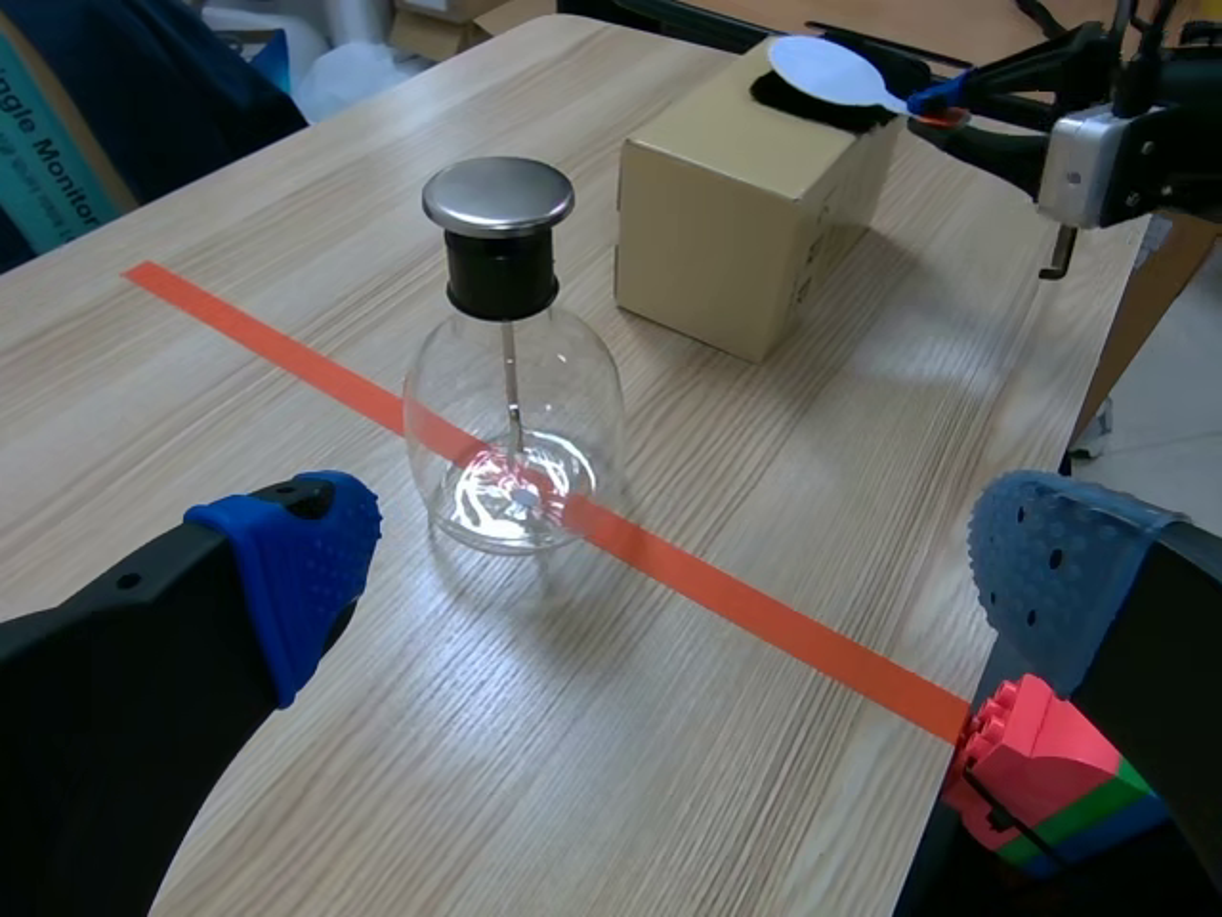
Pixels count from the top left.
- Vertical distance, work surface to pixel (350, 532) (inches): 7.7
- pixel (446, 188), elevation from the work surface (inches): 6.1
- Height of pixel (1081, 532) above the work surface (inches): 8.3
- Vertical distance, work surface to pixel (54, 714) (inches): 8.7
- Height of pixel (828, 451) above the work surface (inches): 0.0
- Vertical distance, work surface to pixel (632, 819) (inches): 0.0
